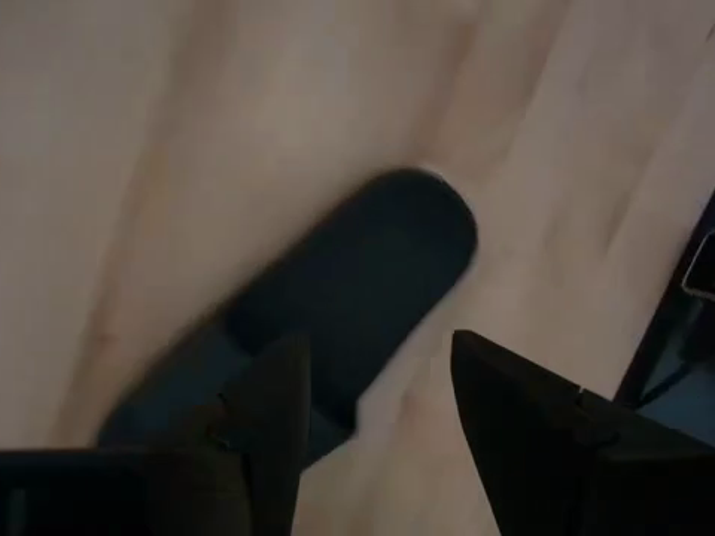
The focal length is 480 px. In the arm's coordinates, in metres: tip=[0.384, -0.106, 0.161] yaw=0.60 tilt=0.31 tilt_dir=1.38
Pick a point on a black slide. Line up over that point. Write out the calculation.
Black slide: at (359, 280)
Going straight down, the gripper lands at: (298, 275)
Error right in the image ≈ 0.032 m
Error up in the image ≈ -0.003 m
Image right, in the arm's axes = (cos(yaw), sin(yaw)) = (cos(0.60), sin(0.60)) = (0.825, 0.565)
Image up, in the arm's axes = (-sin(yaw), cos(yaw)) = (-0.565, 0.825)
Move = error right × image right + error up × image up = 0.032 × (0.825, 0.565) + (-0.003) × (-0.565, 0.825) = (0.028, 0.016) m
Target = tip + move = (0.384, -0.106) + (0.028, 0.016) = (0.412, -0.090) m
Distance to move = √(0.028² + 0.016²) = 0.032 m
Lined up before the move (within 0.02 m)? 0.032 ≥ 0.02, so no
